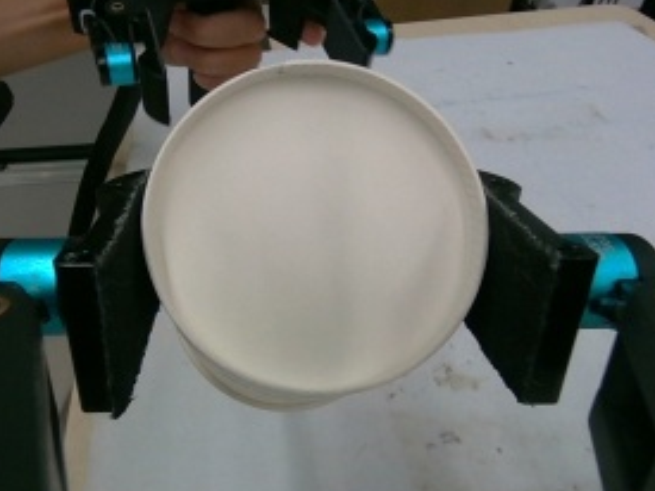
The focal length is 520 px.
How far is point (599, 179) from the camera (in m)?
0.354
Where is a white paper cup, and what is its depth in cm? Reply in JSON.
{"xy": [315, 206], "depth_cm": 9.4}
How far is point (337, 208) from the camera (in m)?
0.094
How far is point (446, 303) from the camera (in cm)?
8.9
